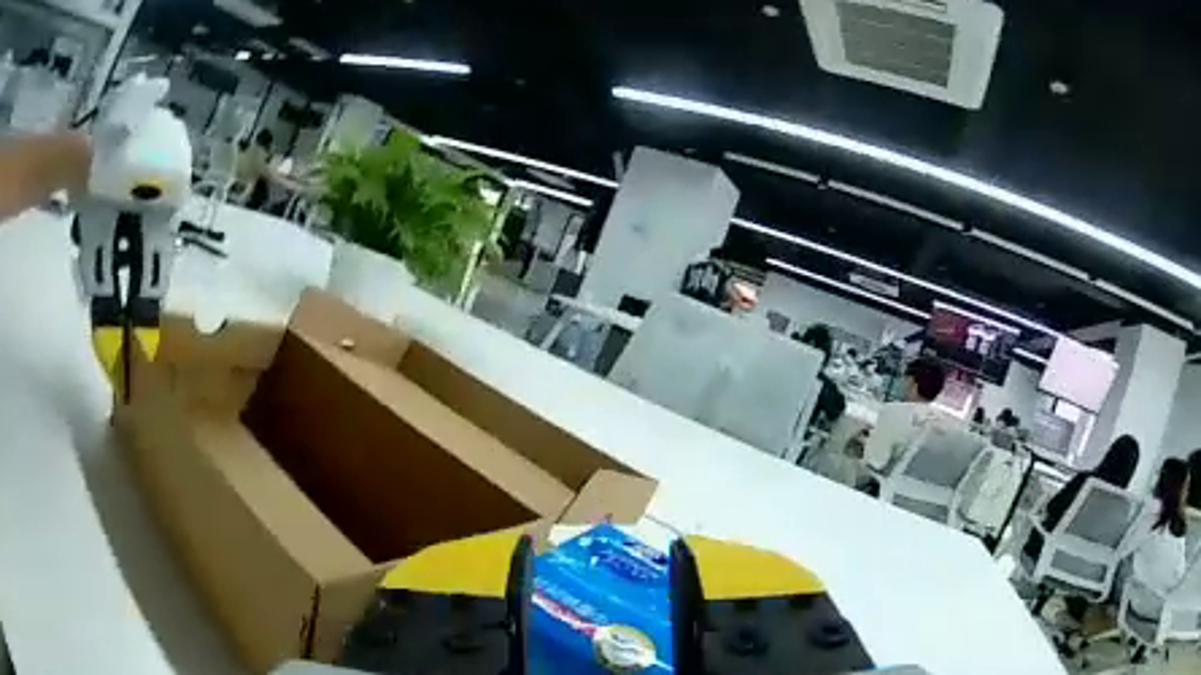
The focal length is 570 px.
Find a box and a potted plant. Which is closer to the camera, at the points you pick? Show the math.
Box: at (311, 449), depth ≈ 38.1 cm
Potted plant: at (408, 214), depth ≈ 88.5 cm
Compare the depths: 38.1 < 88.5
Closer: box
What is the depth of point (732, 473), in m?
0.855
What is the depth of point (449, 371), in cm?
53.9
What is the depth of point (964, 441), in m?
2.144
